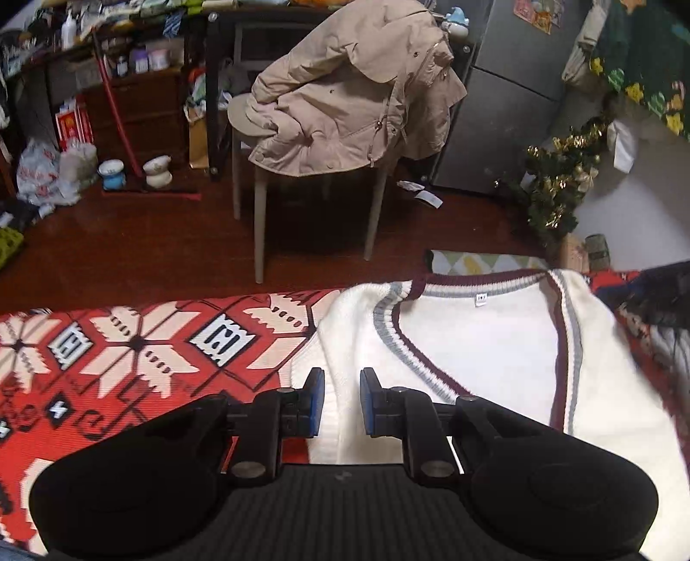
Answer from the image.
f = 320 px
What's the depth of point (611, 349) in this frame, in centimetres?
That's 25.8 centimetres.

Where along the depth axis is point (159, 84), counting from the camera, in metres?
I'd estimate 0.891 metres.

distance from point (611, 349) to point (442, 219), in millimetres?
Roughly 1071 millimetres.

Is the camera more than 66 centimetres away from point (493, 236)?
yes

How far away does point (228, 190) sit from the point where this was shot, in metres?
Around 1.166 metres.

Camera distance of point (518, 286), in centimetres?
Close to 28.2 centimetres.

